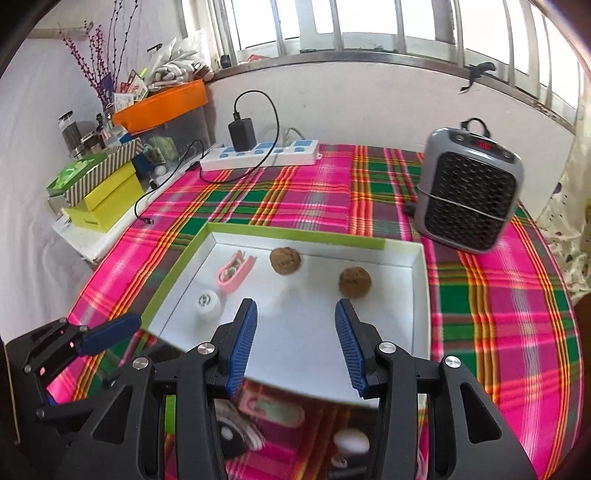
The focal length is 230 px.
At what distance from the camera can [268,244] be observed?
250 mm

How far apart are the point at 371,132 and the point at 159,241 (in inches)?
19.24

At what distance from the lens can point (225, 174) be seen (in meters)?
0.431

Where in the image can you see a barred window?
(369, 26)

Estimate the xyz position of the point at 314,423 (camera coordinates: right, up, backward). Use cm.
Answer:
(1.5, -13.0, -13.2)

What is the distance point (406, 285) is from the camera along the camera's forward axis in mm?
200

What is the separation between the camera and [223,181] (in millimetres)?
400

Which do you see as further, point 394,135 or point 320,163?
point 394,135

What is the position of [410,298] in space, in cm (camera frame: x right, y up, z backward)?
(10.9, -4.7, -19.0)

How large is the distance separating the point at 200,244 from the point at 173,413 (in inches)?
7.23

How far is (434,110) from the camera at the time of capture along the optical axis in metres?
0.359

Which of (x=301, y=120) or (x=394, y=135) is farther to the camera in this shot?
(x=301, y=120)

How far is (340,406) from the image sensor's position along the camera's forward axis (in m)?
0.138

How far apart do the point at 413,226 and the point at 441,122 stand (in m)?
0.326

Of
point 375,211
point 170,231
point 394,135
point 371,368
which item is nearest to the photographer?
point 371,368

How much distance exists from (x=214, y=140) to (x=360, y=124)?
434mm

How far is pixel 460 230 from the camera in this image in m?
0.196

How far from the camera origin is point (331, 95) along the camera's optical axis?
16.92 inches
